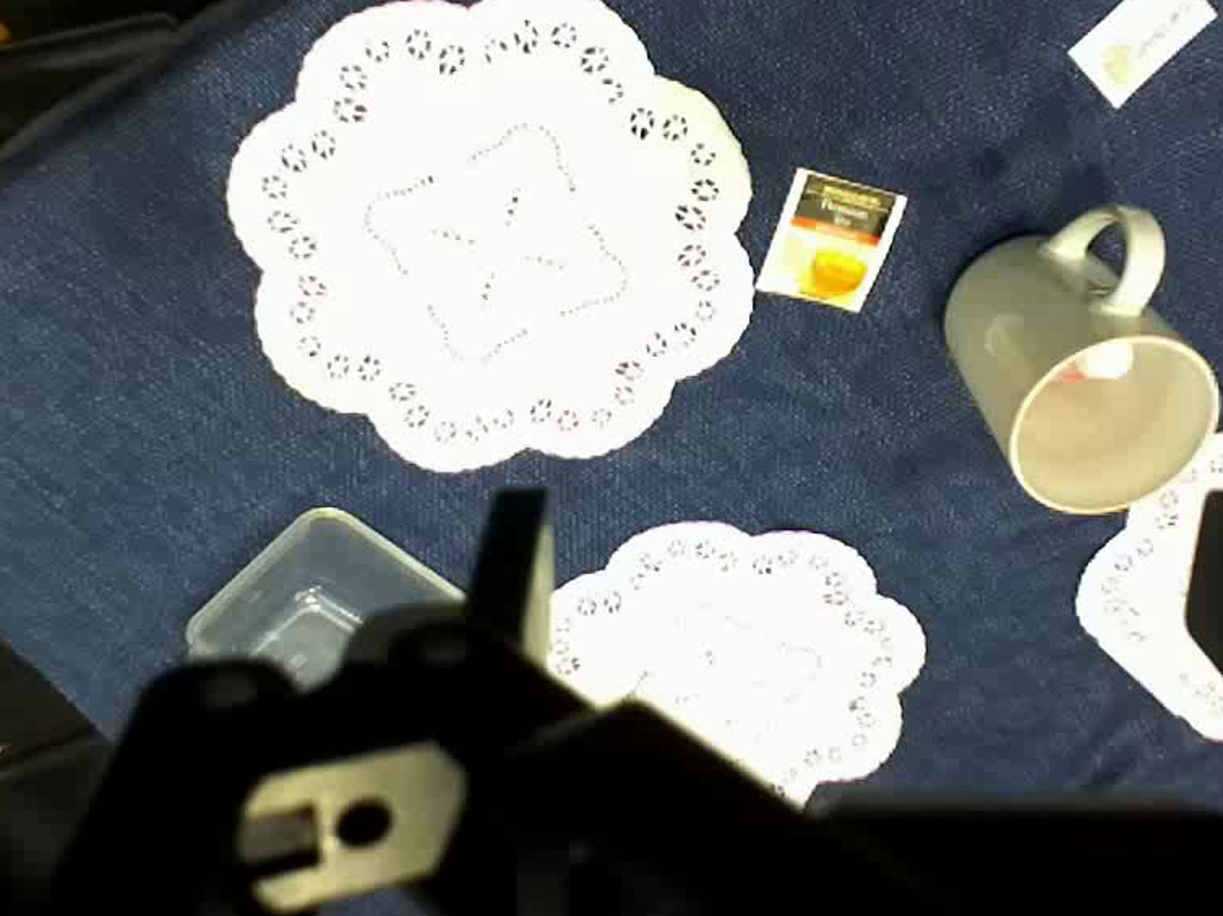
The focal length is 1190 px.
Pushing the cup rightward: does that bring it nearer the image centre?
No
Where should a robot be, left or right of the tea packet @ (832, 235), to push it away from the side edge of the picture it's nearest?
Right
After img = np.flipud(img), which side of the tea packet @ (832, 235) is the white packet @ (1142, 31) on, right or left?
Right
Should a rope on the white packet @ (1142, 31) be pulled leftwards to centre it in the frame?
Yes
